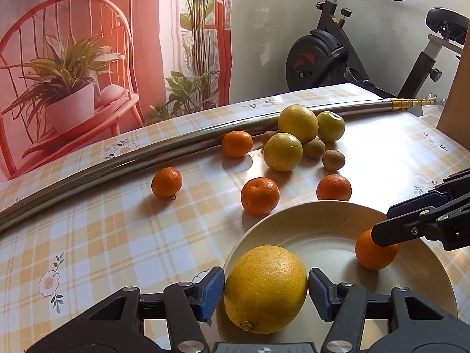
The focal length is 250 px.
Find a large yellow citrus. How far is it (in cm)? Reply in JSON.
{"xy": [266, 290], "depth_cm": 12.8}
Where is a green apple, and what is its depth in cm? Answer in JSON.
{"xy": [330, 126], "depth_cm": 33.2}
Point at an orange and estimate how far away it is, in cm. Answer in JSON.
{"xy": [374, 254], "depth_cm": 18.7}
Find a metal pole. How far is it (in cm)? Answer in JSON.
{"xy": [135, 160], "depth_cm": 28.0}
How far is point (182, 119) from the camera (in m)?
0.407
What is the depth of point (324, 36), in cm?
98.2
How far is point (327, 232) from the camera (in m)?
0.230
